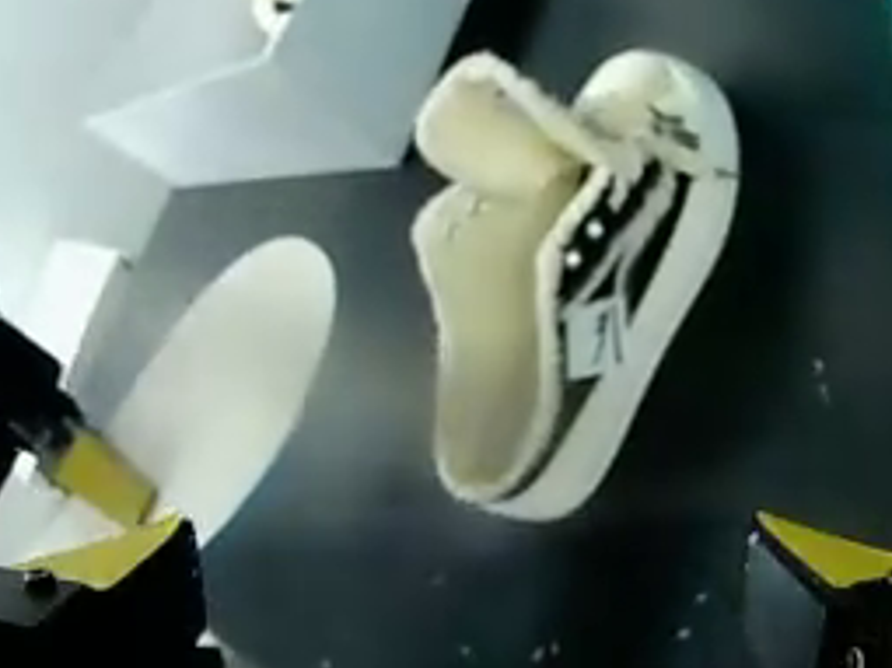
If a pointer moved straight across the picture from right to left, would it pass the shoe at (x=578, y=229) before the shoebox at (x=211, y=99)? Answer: yes
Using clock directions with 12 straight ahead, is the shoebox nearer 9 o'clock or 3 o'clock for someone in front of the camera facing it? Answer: 3 o'clock
